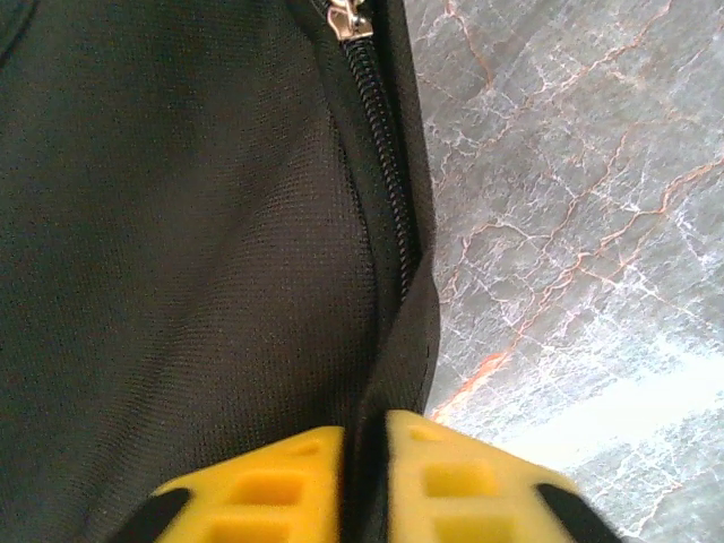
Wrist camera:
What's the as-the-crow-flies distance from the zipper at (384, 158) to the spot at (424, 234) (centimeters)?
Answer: 2.6 centimeters
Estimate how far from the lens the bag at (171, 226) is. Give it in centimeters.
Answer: 16.1 centimeters
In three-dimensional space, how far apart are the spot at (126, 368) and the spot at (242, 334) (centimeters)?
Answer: 5.2 centimeters
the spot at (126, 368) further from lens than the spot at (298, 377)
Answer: Yes
